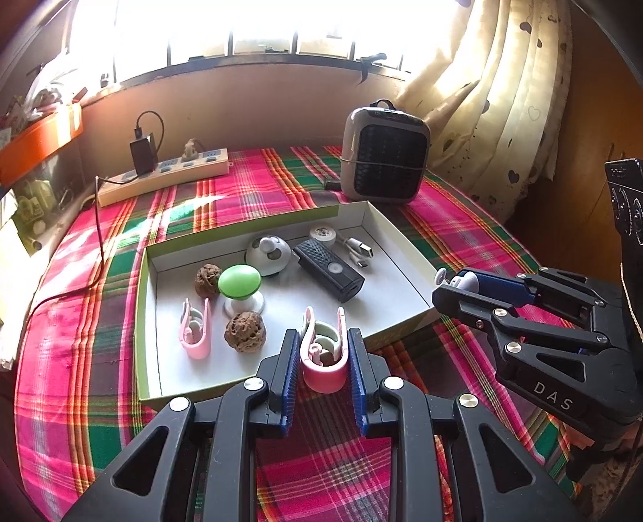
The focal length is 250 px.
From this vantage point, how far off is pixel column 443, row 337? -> ~19.6 cm
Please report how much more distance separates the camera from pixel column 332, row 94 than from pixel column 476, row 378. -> ~29.7 cm
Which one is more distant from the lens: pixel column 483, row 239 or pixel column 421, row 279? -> pixel column 483, row 239
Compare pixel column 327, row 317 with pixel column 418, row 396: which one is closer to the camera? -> pixel column 418, row 396
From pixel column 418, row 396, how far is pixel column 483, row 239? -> ~34.0 cm
